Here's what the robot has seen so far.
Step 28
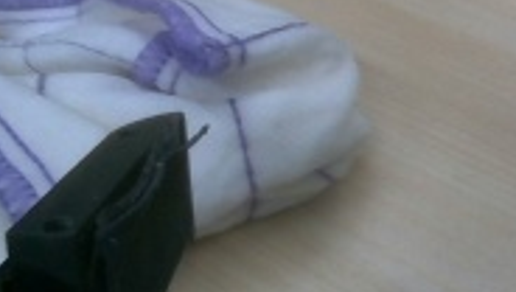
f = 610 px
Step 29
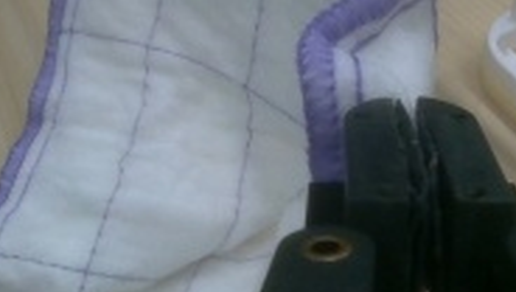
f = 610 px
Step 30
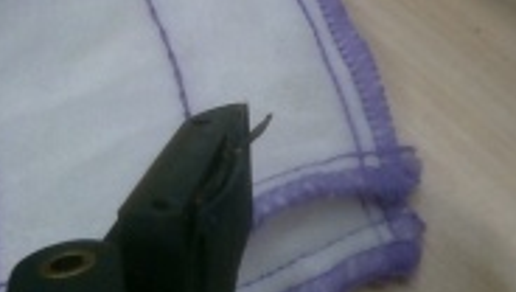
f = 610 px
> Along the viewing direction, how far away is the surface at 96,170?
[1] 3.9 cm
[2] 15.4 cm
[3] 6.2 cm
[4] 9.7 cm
[2] 15.4 cm
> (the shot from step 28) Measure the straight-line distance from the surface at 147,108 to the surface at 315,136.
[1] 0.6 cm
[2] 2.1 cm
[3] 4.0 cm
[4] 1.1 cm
[3] 4.0 cm
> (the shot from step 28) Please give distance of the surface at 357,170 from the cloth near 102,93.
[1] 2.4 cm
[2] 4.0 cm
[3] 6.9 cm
[3] 6.9 cm
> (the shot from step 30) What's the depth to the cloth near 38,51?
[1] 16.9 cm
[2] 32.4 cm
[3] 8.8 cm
[1] 16.9 cm
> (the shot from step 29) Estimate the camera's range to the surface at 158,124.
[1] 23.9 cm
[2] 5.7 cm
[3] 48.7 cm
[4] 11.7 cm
[1] 23.9 cm
